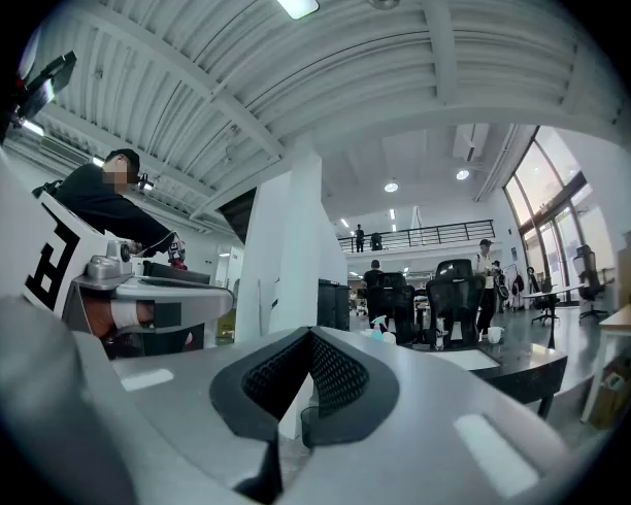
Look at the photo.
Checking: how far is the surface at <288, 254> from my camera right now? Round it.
1.2 meters
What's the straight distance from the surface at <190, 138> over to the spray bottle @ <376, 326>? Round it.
2.8 meters
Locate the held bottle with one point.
I'd need a view that shows the held bottle, and this one doesn't.
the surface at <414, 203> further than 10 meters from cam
no
